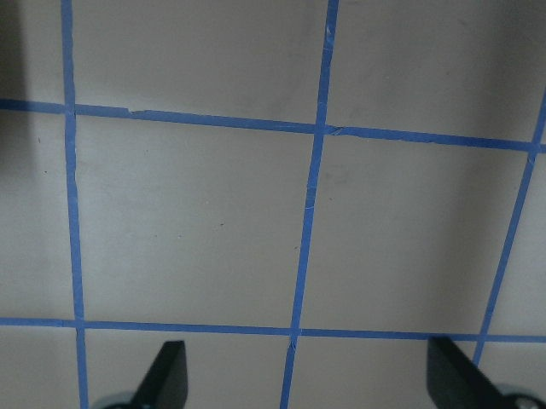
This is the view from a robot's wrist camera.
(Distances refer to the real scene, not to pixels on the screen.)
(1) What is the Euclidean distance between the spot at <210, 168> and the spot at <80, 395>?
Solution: around 334 mm
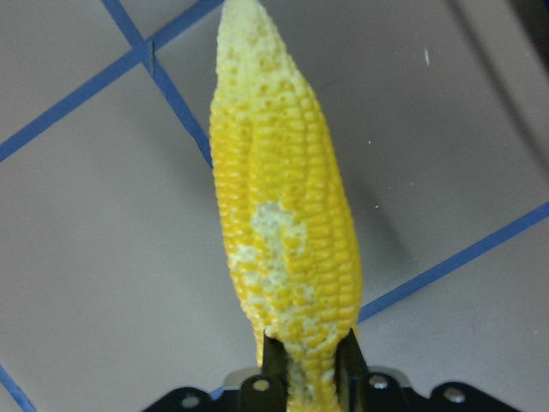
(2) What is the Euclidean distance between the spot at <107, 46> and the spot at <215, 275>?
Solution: around 176 mm
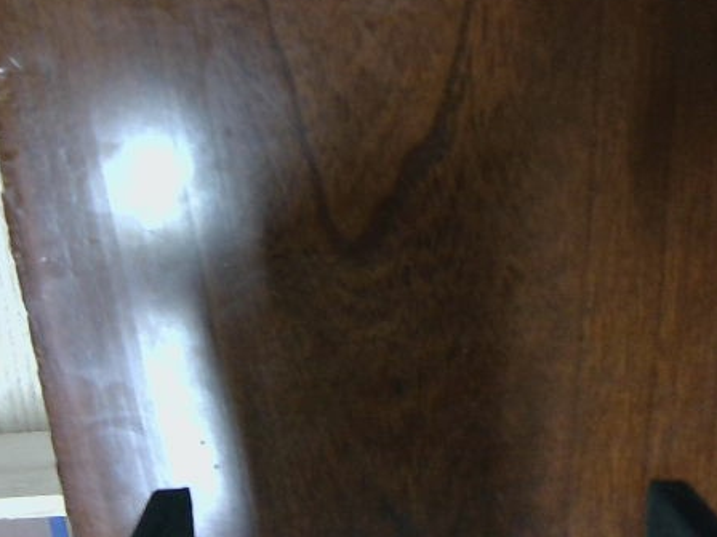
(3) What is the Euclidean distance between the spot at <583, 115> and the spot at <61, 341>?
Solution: around 167 mm
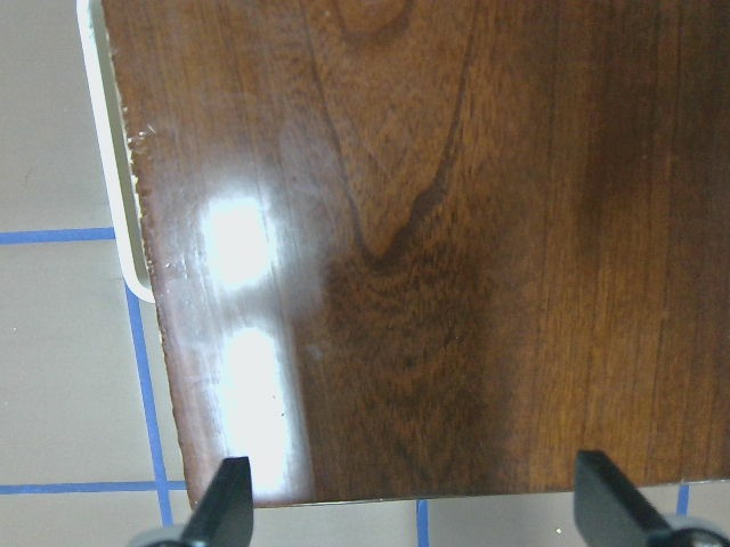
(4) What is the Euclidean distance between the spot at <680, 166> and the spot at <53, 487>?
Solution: around 564 mm
